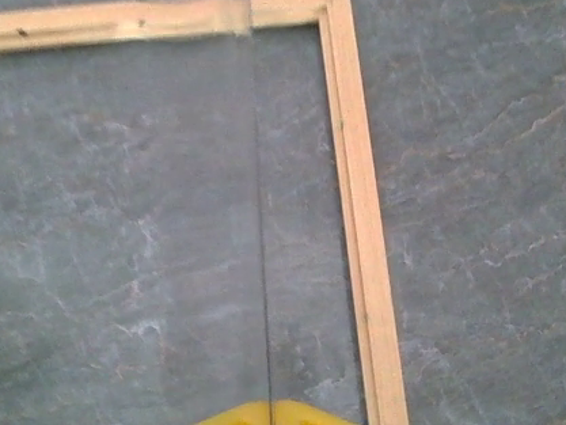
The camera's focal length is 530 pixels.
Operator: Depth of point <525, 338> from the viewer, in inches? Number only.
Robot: 14.4
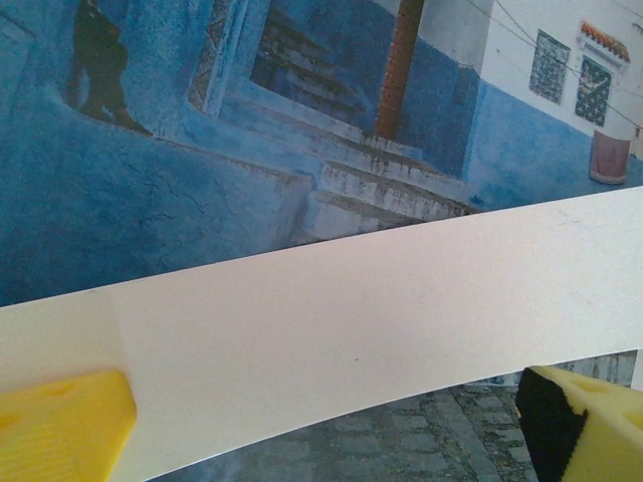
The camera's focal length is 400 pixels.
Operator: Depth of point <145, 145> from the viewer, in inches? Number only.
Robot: 3.5
